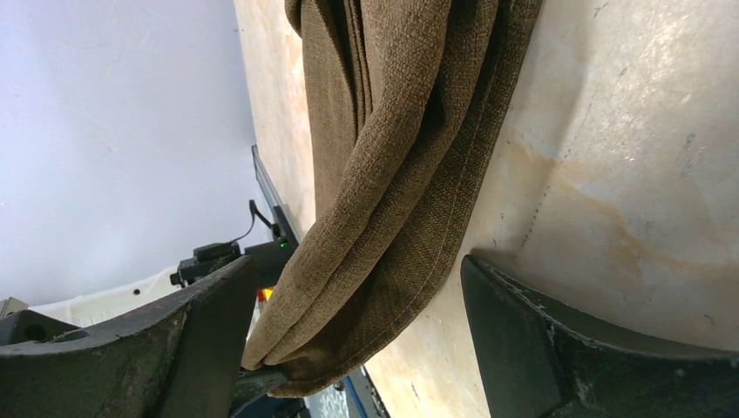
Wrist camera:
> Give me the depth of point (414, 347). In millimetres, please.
224 mm
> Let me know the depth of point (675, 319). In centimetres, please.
8.2 cm
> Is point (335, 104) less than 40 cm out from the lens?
yes
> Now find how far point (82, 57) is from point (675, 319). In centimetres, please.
74.3 cm
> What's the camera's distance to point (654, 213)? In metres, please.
0.081 m
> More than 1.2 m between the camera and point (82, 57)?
no
